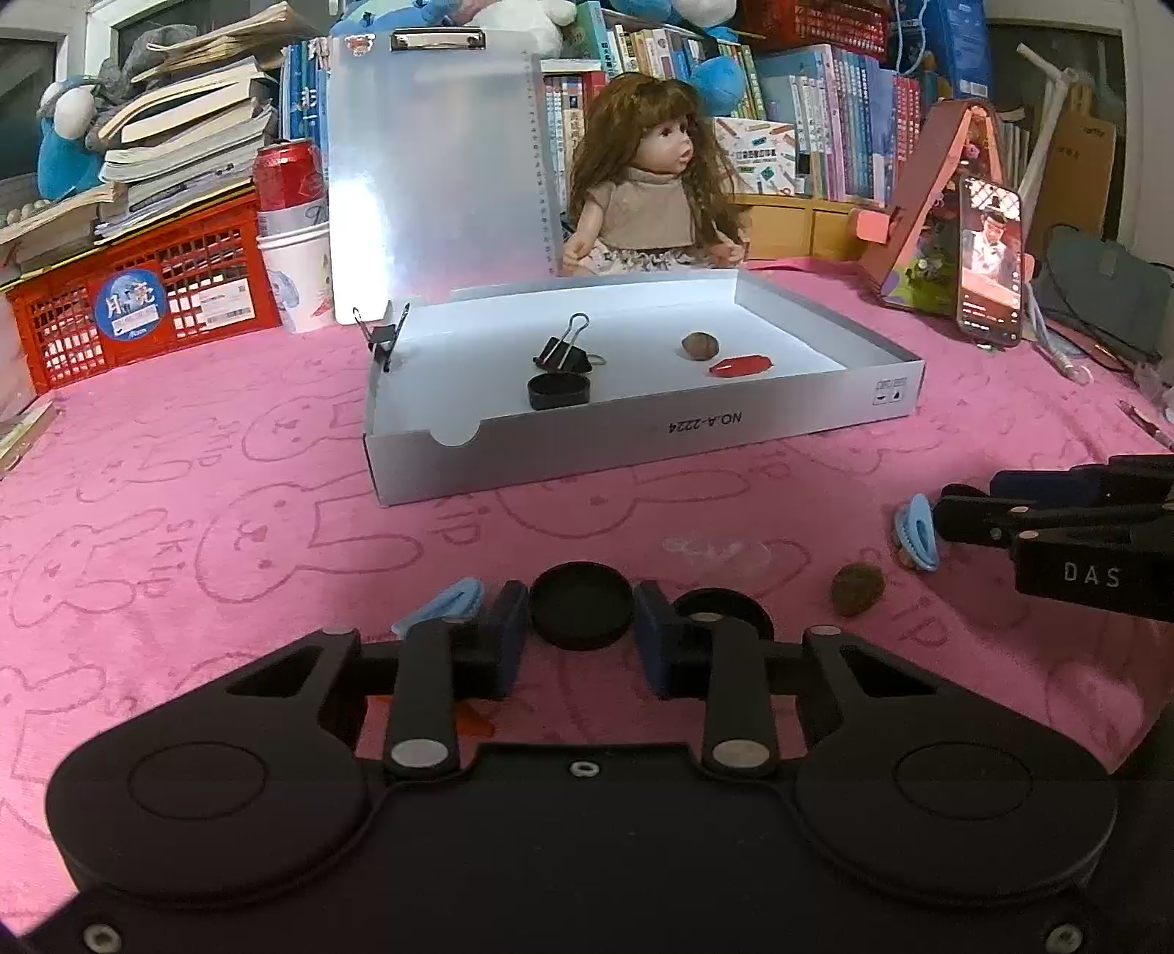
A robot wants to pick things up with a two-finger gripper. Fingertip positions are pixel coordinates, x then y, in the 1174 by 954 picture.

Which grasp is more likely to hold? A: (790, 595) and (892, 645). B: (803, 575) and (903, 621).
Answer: B

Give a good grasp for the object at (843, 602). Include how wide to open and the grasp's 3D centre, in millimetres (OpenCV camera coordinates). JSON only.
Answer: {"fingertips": [[811, 570], [898, 622]], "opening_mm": 38, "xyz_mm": [93, 46, 170]}

